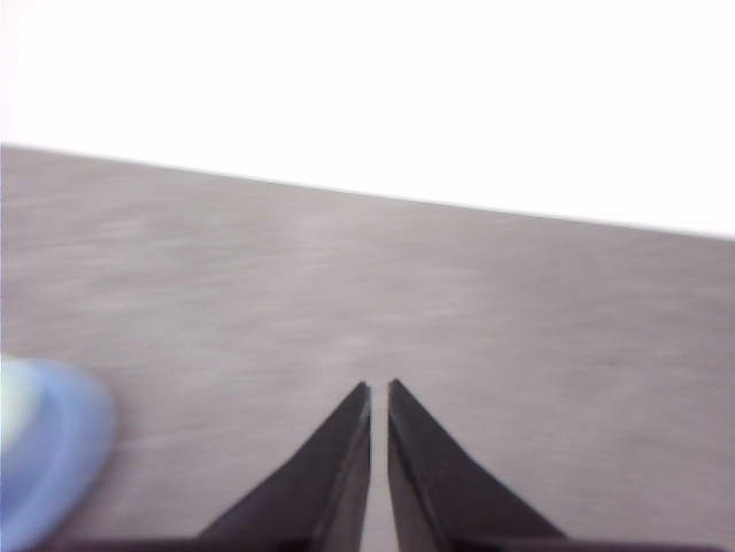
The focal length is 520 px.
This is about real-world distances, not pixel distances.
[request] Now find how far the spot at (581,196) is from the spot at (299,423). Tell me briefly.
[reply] Straight line: 518 millimetres.
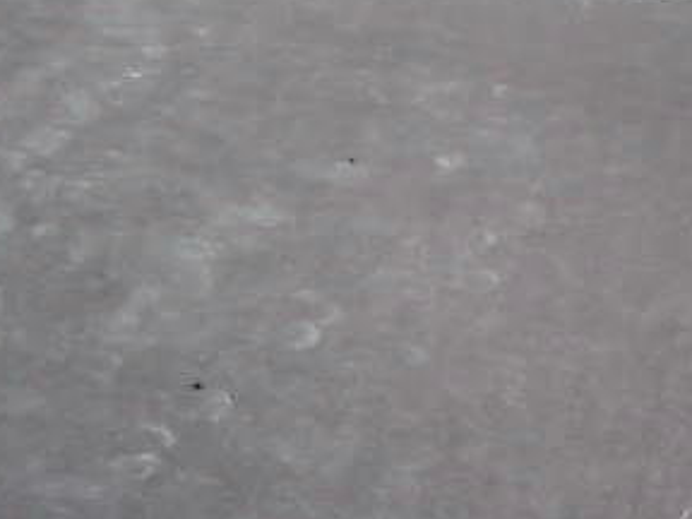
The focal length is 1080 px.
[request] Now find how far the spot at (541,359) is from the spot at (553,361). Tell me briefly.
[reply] Straight line: 4 millimetres.
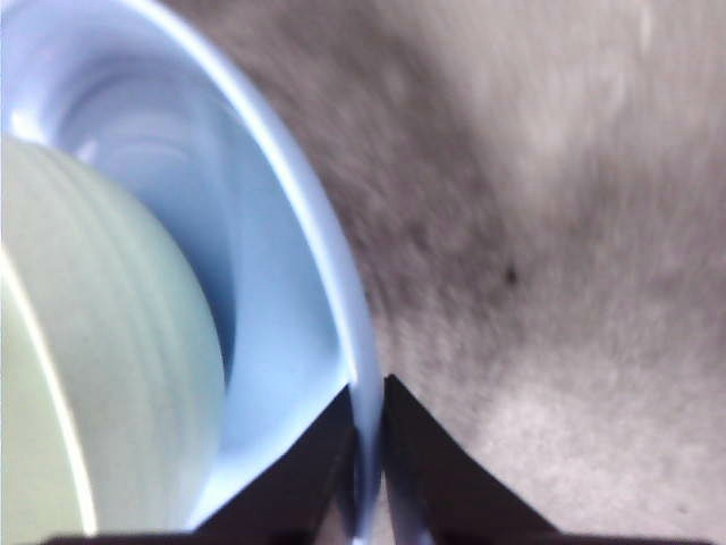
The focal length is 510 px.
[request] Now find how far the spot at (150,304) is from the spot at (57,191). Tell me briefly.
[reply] Straight line: 30 millimetres.
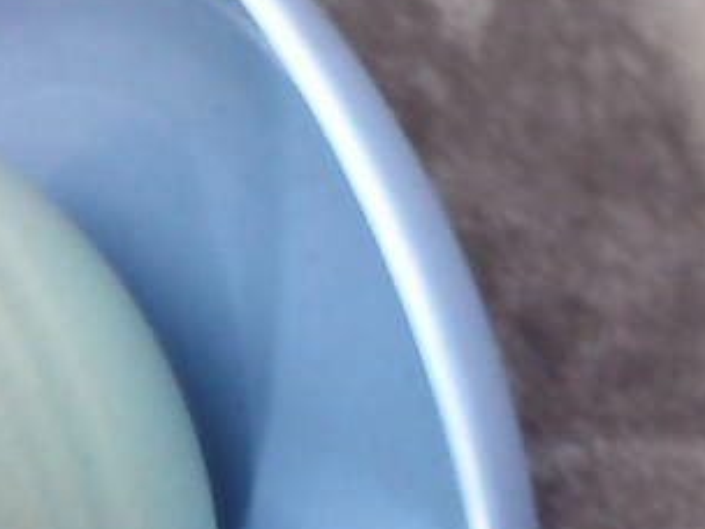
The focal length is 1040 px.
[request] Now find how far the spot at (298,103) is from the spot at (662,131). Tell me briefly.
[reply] Straight line: 45 millimetres.
